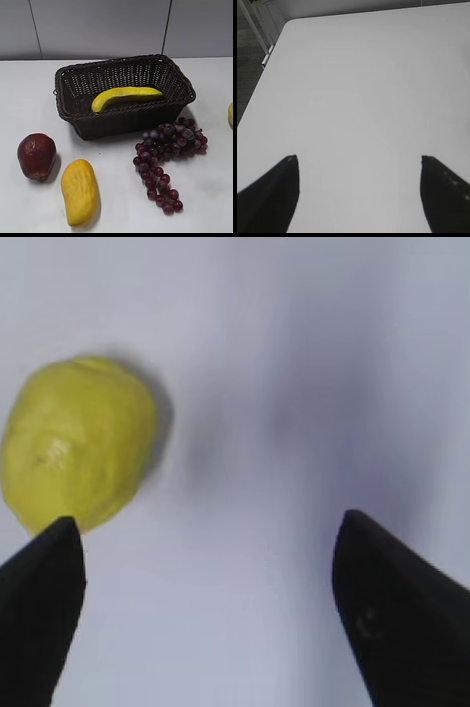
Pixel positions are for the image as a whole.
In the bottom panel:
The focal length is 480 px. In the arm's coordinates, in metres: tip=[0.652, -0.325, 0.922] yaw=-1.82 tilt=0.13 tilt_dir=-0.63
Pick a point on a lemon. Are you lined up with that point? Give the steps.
Lemon: at (77, 443)
Where the gripper would land: (194, 429)
Error right in the picture ≈ -0.045 m
Error up in the picture ≈ 0.011 m (measured in the arm's xy plane; from this camera angle, the point appears below the landing spot)
Picture right, in the arm's axes = (cos(yaw), sin(yaw)) = (cos(-1.82), sin(-1.82)) = (-0.247, -0.969)
Picture up, in the arm's axes = (-sin(yaw), cos(yaw)) = (0.969, -0.247)
Move = error right * picture right + error up * picture up = -0.045 * (-0.247, -0.969) + 0.011 * (0.969, -0.247) = (0.022, 0.041) m
Goal = tip + move = (0.652, -0.325) + (0.022, 0.041) = (0.674, -0.284) m
Distance to move = sqrt(0.022^2 + 0.041^2) = 0.047 m
Lined up (within 0.02 m)? 0.047 >= 0.02, so no
